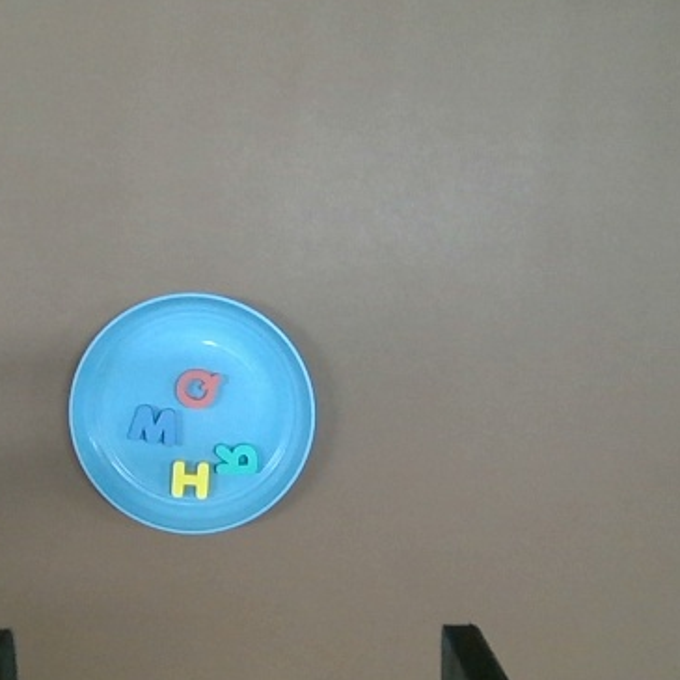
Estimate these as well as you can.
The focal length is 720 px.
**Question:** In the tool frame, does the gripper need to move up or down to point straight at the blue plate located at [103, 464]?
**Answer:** down

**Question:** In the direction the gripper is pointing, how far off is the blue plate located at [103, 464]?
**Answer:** 423 millimetres

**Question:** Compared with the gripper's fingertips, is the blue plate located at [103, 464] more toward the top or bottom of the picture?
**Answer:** top

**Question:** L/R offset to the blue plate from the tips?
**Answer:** left by 129 millimetres

